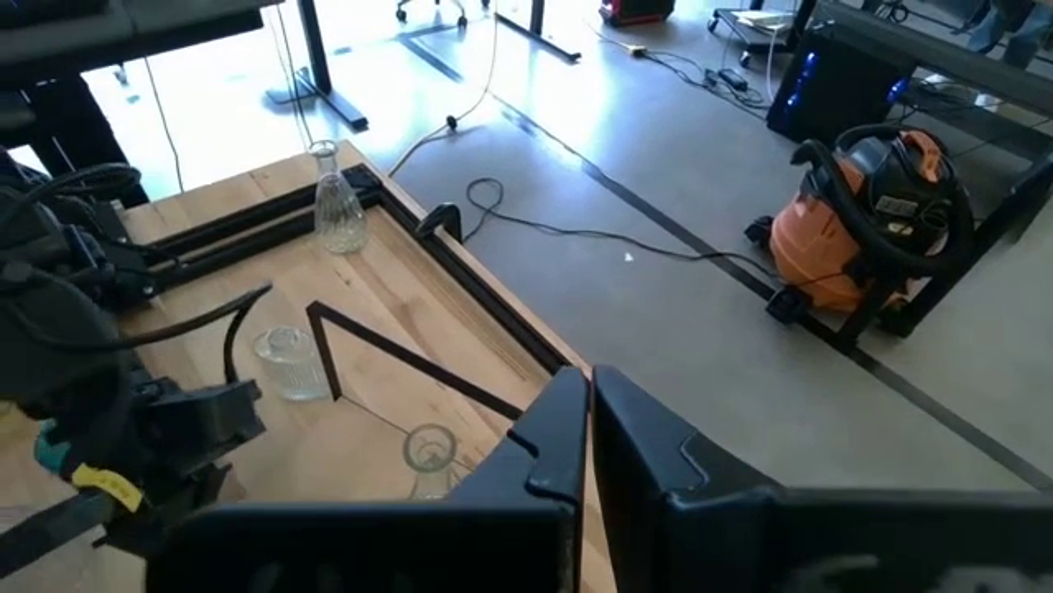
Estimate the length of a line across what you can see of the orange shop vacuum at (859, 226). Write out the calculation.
Physical size ≈ 68.4 cm
Endpoints: (837, 141), (887, 329)
Size in the image = √((887 − 837)² + (329 − 141)²) = 195 px
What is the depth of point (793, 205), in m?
1.86
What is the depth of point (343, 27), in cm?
333.8
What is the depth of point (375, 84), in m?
2.86
